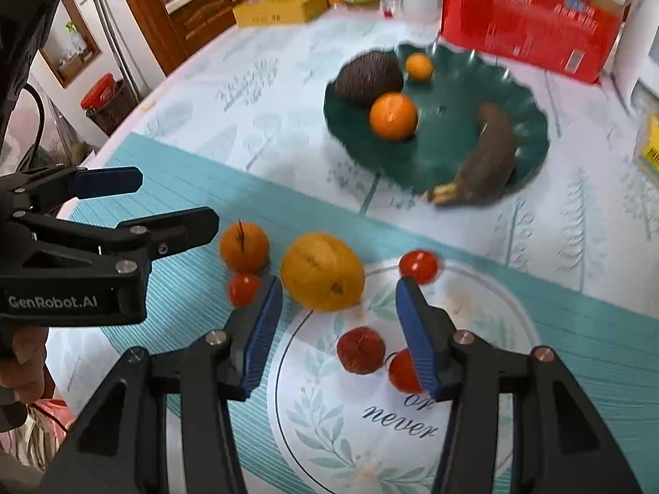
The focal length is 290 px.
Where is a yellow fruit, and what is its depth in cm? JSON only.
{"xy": [320, 270], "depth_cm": 16.5}
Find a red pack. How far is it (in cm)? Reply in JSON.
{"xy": [500, 13], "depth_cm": 27.6}
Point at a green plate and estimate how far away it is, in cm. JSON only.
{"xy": [427, 161], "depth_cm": 25.2}
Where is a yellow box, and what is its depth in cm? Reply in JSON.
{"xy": [289, 6], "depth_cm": 43.8}
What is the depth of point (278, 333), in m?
0.195
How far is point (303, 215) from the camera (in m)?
0.245
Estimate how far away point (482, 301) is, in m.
0.187
